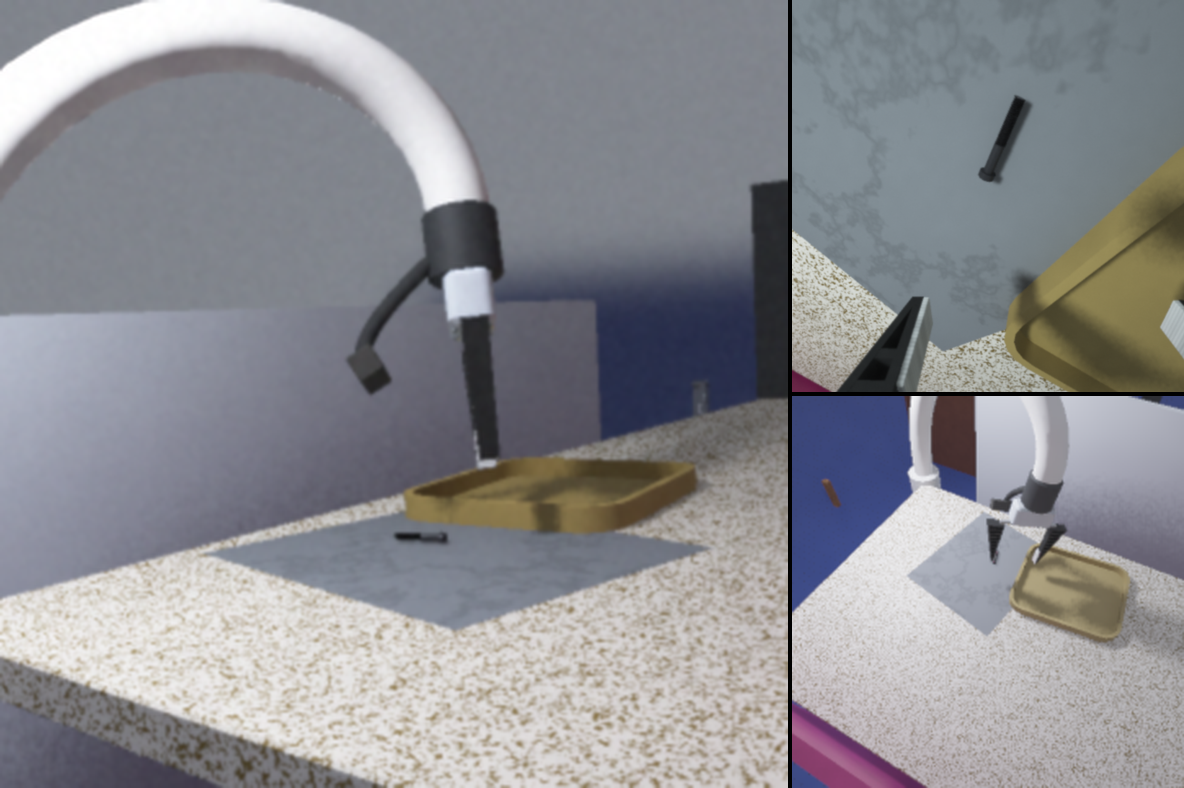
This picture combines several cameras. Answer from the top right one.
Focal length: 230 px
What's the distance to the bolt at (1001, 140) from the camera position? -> Looks like 11.9 cm.
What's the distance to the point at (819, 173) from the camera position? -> Looks like 16.0 cm.
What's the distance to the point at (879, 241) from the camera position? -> Looks like 17.6 cm.
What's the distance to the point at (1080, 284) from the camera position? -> Looks like 15.1 cm.
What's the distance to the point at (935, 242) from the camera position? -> Looks like 16.5 cm.
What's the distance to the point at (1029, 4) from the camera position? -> Looks like 10.3 cm.
